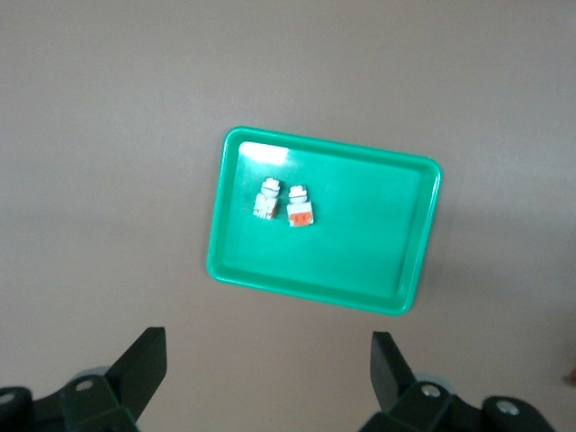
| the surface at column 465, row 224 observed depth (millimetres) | 550 |
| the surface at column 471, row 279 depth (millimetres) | 562 |
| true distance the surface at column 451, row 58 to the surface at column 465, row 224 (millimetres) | 255 |
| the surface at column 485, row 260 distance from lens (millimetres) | 556 |
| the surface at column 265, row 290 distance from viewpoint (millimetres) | 567 |
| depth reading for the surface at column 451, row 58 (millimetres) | 518 |
